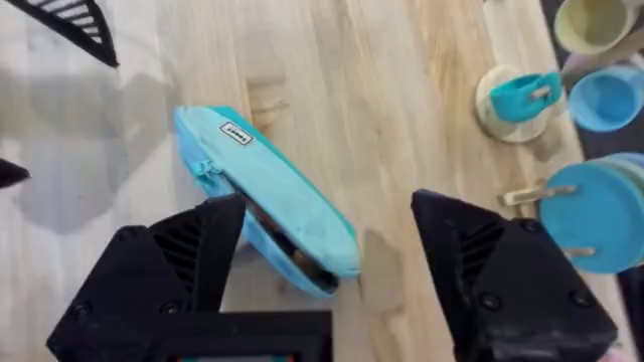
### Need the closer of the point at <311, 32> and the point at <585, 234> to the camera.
The closer one is the point at <585, 234>.

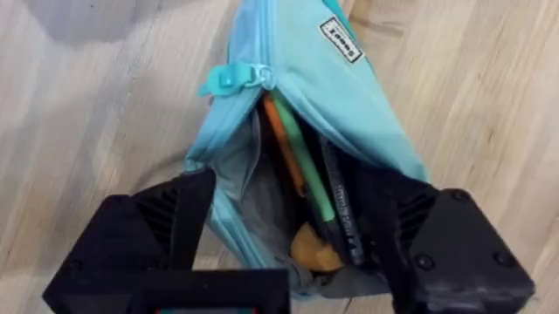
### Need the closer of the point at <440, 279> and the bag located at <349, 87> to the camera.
The closer one is the point at <440, 279>.

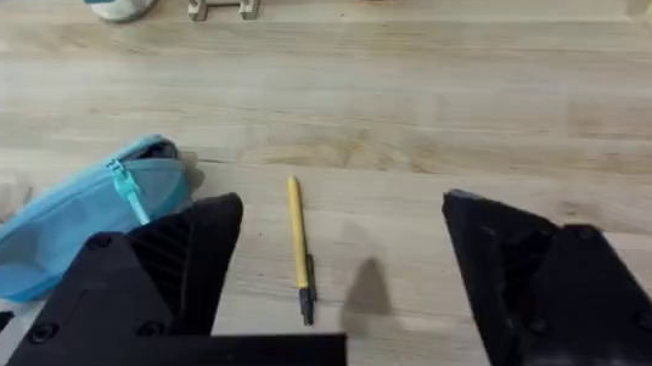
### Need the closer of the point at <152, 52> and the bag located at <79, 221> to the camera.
The closer one is the bag located at <79, 221>.

